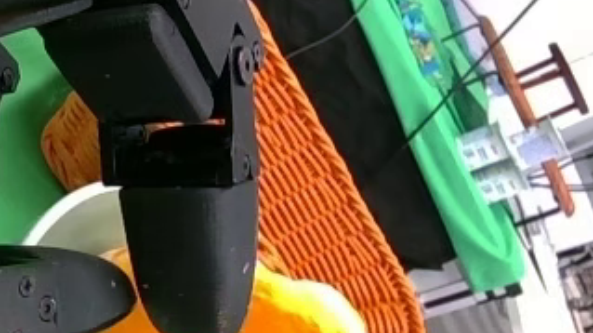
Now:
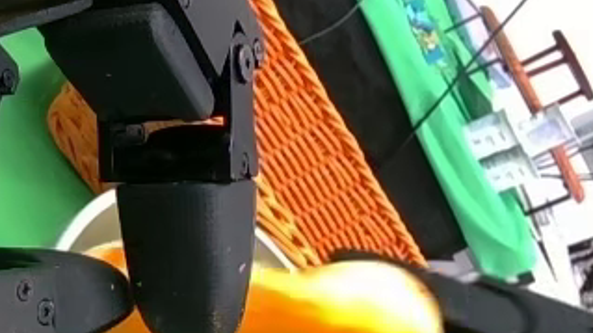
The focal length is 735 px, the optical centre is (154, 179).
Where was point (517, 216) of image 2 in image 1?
[507, 228]
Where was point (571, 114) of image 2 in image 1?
[564, 126]
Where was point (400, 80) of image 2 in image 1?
[395, 91]
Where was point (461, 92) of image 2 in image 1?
[456, 103]
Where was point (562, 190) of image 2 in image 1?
[552, 203]
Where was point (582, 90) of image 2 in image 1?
[576, 103]
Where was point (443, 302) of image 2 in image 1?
moved
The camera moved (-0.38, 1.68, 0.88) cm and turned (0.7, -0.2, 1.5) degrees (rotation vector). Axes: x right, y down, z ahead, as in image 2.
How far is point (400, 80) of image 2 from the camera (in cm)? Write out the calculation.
Same point in image 1: (395, 91)
Lens distortion: small
Without the rotation = (395, 91) rotated by (-0.7, 0.2, -1.5) degrees = (395, 94)
Parallax in y = 94 − 80 = 14 px
Pixels from centre = 94 − 179 = -85 px
Depth = (focal length × move down − pixels from centre × move ahead) ÷ parallax = (735 × 1.68 − (-85) × 0.88) ÷ 14 = (1234.8 − (-74.8)) ÷ 14 = 1309.6 ÷ 14 = 93.5 cm
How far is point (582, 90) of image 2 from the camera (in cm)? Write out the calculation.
Same point in image 1: (576, 103)
Lens distortion: too large to triangulate
Depth ≈ 114.3 cm
